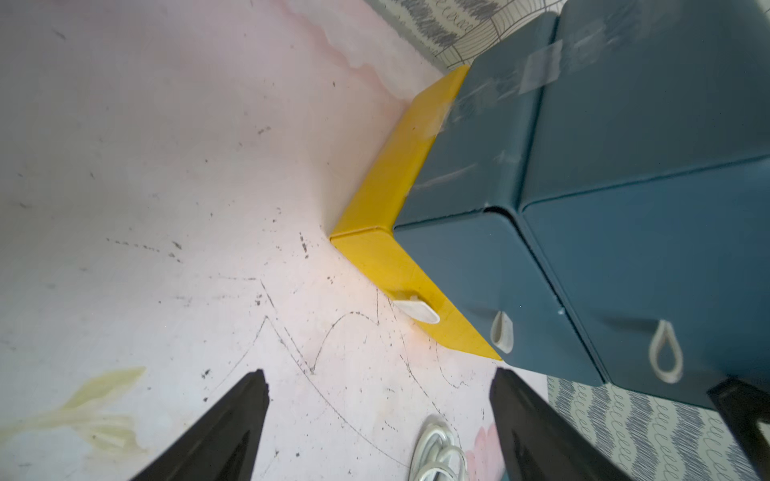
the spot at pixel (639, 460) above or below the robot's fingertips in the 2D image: Below.
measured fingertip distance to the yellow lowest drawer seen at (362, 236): 10.7 cm.
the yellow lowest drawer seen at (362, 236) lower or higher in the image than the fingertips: Higher.
